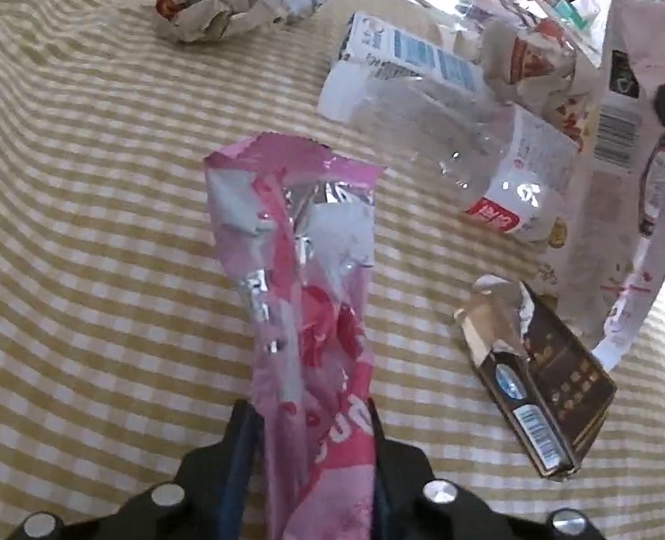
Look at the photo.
<question>Please report the distance between the lens and the blue-white carton at x=404, y=54. Answer in m.</question>
<answer>0.215 m</answer>
<question>Please report the distance between the lens and pixel x=409, y=468. Answer in m.</question>
<answer>0.087 m</answer>
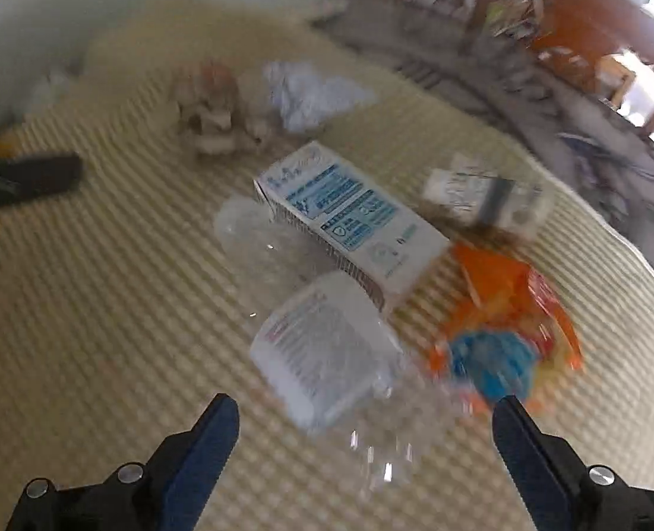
<question>Please report the distance between the lens and pixel x=322, y=279. Answer in m.</question>
<answer>0.155 m</answer>
<question>Please report the distance between the lens and pixel x=333, y=82. Answer in m.</question>
<answer>0.236 m</answer>
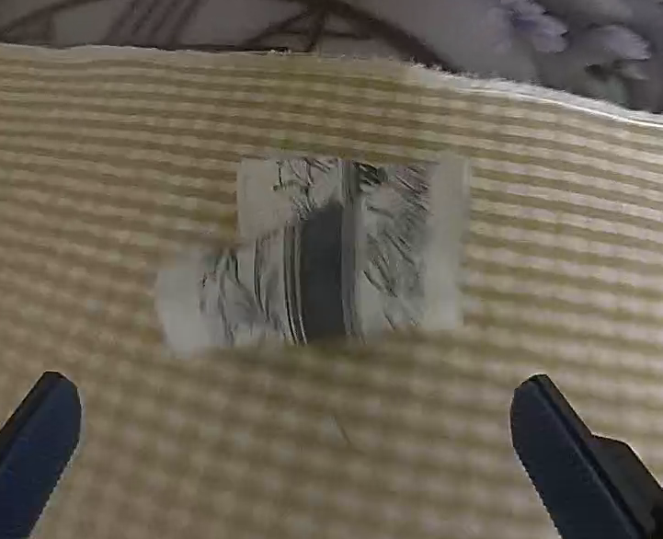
<question>Please report the distance between the lens and the yellow-and-cream checked cloth at x=662, y=345. Answer in m.</question>
<answer>0.163 m</answer>
<question>Please report the distance between the lens and pixel x=597, y=13. Answer in m.</question>
<answer>0.257 m</answer>
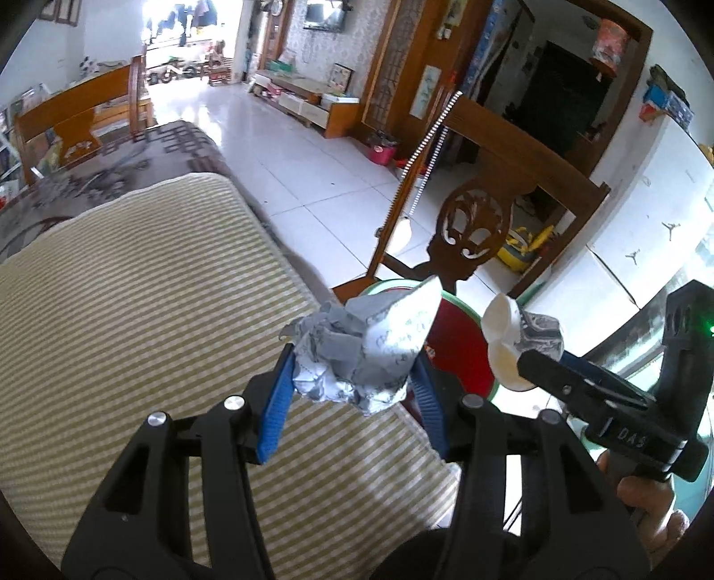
<question>Please report the distance between the lens and the glossy white tile floor at x=285, y=147. Answer in m.</question>
<answer>2.049 m</answer>
<question>Please report the distance between the lens and the striped cushion at x=133, y=304. Answer in m.</question>
<answer>0.213 m</answer>
